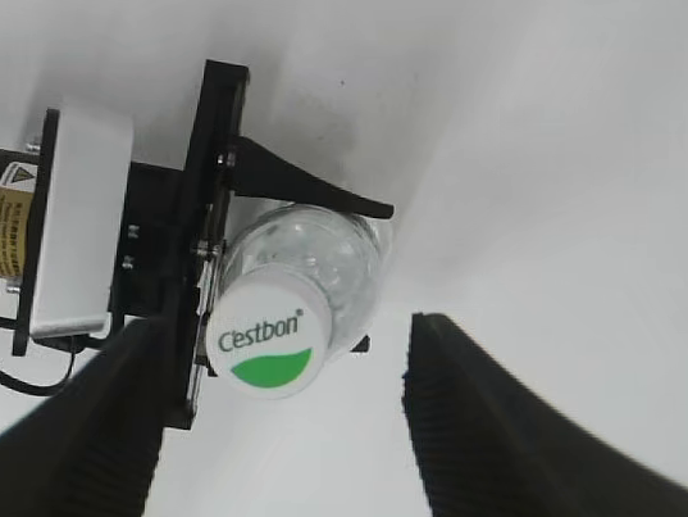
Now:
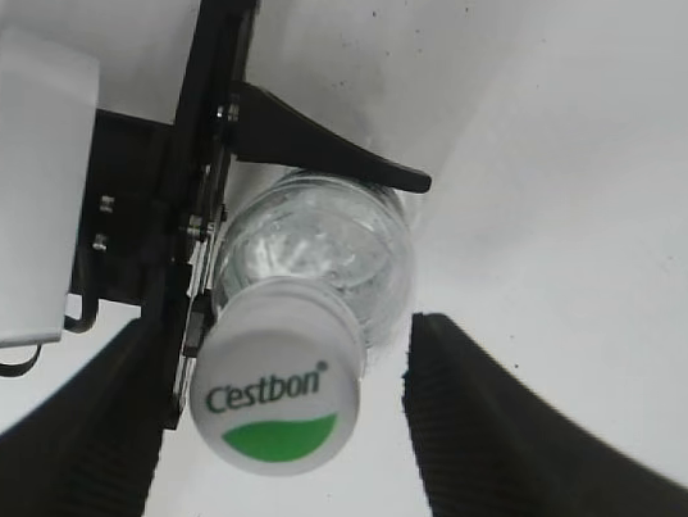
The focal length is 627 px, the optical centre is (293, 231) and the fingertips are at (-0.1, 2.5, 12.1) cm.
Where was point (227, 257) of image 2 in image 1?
[230, 265]
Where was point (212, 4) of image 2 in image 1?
[212, 78]
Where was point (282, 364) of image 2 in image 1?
[271, 313]
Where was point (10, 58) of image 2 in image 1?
[73, 112]
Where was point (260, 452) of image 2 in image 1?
[257, 380]
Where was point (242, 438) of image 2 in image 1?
[244, 370]
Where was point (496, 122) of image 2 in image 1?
[450, 165]
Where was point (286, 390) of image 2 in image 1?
[274, 332]
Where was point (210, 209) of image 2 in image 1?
[215, 236]
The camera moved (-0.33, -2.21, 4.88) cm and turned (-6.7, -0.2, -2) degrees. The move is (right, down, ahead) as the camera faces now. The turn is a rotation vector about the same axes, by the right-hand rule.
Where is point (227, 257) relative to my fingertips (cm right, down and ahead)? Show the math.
Match in image 1: (230, 265)
Lens distortion: small
With the camera's turn undone = (230, 265) rotated by (6.7, 0.2, 2) degrees = (232, 189)
Parallax in y = 189 - 257 = -68 px
Pixels from centre = 189 - 231 = -42 px
Depth = (focal length * move down - pixels from centre * move ahead) / parallax = (627 * (-2.21) - (-42) * 4.88) / (-68) = (-1385.67 - (-204.96)) / (-68) = -1180.71 / (-68) = 17.4 cm
Right of the camera = (x - centre x) * depth / focal length = (227 - 293) * 17.4 / 627 = -1.8 cm
Down from the camera = (y - centre y) * depth / focal length = (257 - 231) * 17.4 / 627 = 0.7 cm
From the fingertips = (right, down, depth) - fingertips = (-1.8, 0.7, 17.4) - (-0.1, 2.5, 12.1) = (-1.7, -1.8, 5.3) cm
Would closing now pinch that exact spot? no
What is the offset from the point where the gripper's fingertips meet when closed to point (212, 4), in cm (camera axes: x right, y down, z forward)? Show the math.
Match in image 1: (212, 78)
Lens distortion: small, but the point shifts too little to triangulate reliably
Depth ≈ 20.5 cm
Right of the camera = (x - centre x) * depth / focal length = (212 - 293) * 20.5 / 627 = -2.6 cm
Down from the camera = (y - centre y) * depth / focal length = (4 - 231) * 20.5 / 627 = -7.4 cm
From the fingertips = (right, down, depth) - fingertips = (-2.6, -7.4, 20.5) - (-0.1, 2.5, 12.1) = (-2.5, -9.9, 8.4) cm
Would closing now pinch that exact spot? no
